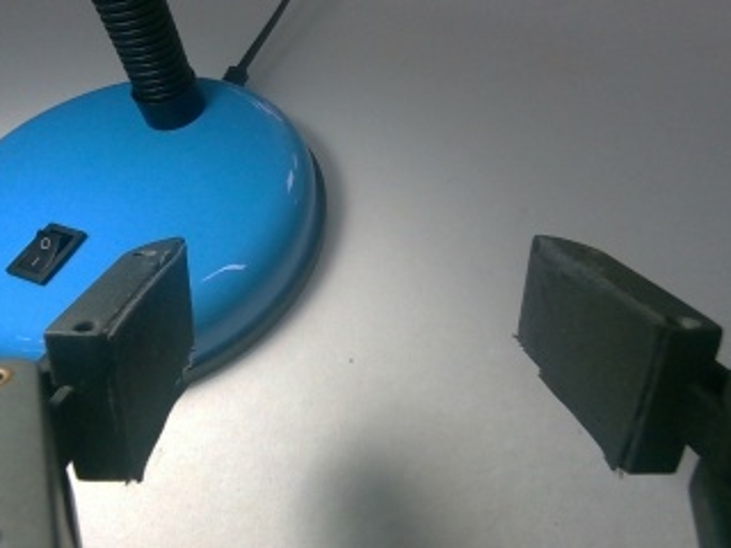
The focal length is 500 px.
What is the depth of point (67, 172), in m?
0.177
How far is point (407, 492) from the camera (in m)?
0.127
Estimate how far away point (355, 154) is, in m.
0.206
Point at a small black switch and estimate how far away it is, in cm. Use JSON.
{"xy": [58, 240], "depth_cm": 15.5}
